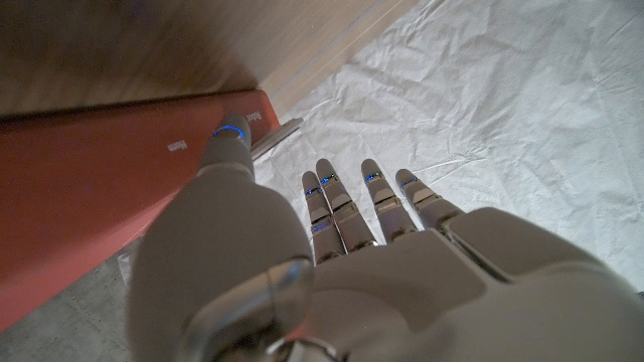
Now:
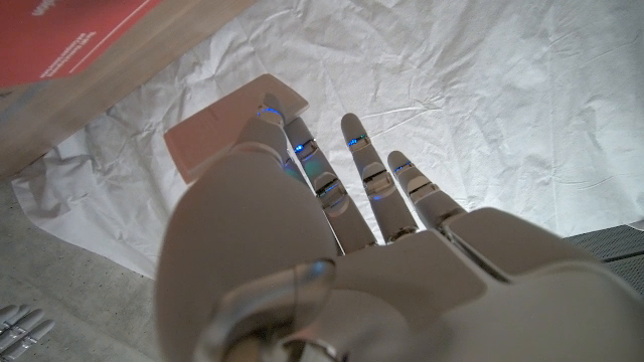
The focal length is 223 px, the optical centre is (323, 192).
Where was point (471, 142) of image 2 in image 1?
[525, 186]
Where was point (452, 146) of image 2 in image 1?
[504, 192]
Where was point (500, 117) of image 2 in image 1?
[555, 158]
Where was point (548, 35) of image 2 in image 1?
[592, 77]
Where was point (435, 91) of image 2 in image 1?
[475, 143]
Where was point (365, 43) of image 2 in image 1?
[399, 113]
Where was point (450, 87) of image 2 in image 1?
[491, 139]
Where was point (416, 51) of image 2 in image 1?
[449, 112]
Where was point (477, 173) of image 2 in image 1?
[540, 217]
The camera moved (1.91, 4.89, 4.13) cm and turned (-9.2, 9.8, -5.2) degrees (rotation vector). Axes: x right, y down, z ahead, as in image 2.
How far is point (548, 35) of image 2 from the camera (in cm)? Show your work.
Match in image 1: (592, 77)
Lens distortion: small, but non-square pixels can throw off triangulation
Depth by eye: about 42.9 cm
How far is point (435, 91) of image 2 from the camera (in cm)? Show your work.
Match in image 1: (475, 143)
Lens distortion: small, but non-square pixels can throw off triangulation
Depth by eye: about 49.6 cm
